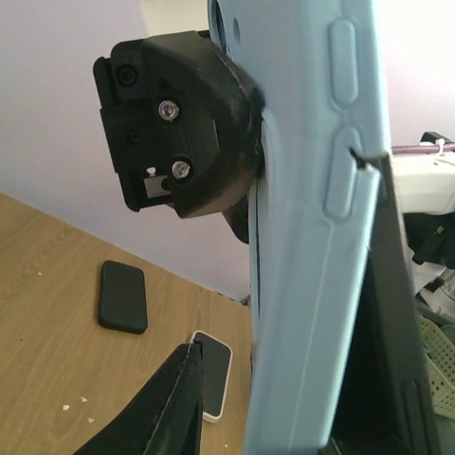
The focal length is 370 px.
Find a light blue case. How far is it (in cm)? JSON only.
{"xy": [310, 52], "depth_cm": 5.2}
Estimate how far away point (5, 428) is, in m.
0.371
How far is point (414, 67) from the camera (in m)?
0.647
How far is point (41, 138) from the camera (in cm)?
69.1
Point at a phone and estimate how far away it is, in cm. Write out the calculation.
Position in the image: (122, 308)
Opposite edges: (100, 295), (145, 298)
Size in the image = sqrt((145 - 100)**2 + (298 - 295)**2) = 45 px
Physical size ~ 7.4 cm
Depth = focal length * physical size / size in the image = 370 * 7.4 / 45 = 60.8 cm
